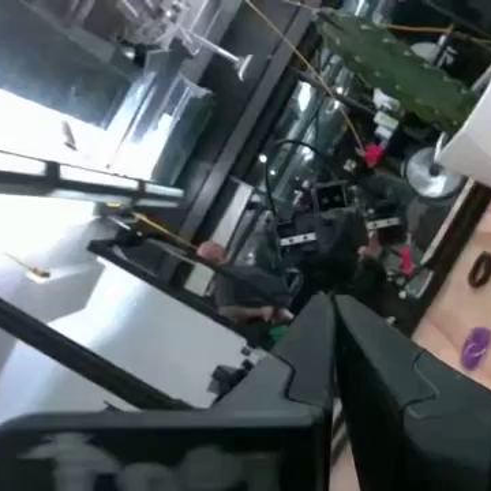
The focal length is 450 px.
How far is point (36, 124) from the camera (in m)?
2.700
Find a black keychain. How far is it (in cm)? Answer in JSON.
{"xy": [483, 266], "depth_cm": 62.9}
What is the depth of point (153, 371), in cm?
259.9
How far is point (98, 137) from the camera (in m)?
3.354
